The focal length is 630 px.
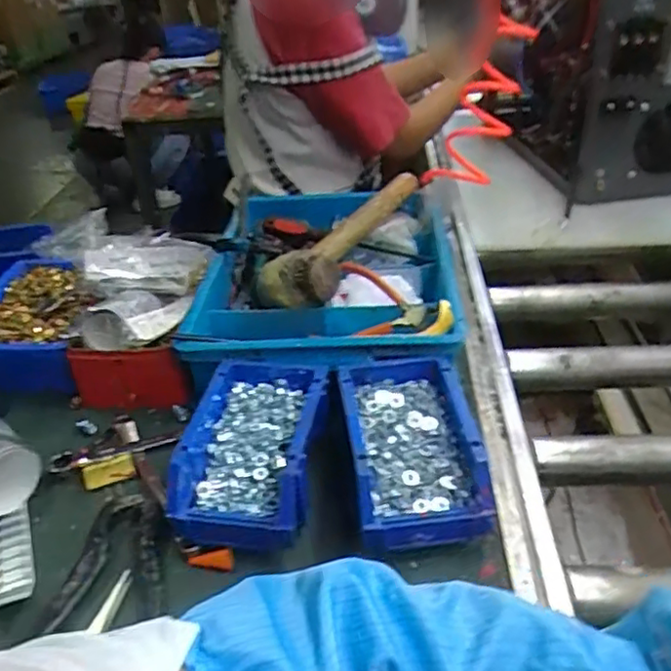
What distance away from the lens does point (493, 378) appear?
2.295ft

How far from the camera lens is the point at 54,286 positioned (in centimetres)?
76.7

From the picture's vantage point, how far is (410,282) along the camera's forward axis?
2.524 feet

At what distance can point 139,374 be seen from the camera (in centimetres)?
64.1

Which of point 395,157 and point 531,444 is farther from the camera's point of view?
point 395,157

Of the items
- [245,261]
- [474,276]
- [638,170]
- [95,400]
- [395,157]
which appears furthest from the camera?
[395,157]

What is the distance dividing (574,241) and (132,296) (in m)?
0.677

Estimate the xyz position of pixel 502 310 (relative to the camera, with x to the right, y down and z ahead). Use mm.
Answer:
(234, -35, 886)

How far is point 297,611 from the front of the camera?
272 mm

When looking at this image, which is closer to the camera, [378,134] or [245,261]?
[245,261]

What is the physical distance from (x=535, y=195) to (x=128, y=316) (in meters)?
0.691

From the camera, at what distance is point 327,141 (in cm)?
114.0

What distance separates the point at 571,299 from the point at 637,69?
1.269 ft

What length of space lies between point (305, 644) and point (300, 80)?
95.7 cm

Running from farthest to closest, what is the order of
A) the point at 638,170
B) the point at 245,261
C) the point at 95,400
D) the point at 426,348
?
the point at 638,170
the point at 245,261
the point at 95,400
the point at 426,348

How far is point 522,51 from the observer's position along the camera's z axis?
3.757ft

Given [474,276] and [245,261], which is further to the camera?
[474,276]

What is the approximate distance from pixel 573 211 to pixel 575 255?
0.229ft

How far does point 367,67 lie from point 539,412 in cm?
71.8

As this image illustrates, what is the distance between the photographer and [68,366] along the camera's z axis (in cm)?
65.1

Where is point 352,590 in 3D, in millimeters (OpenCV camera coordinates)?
(7, 108, 268)

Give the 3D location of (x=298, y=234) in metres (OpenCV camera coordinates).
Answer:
(-0.048, -0.133, 0.837)

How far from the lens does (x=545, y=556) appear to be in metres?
0.515
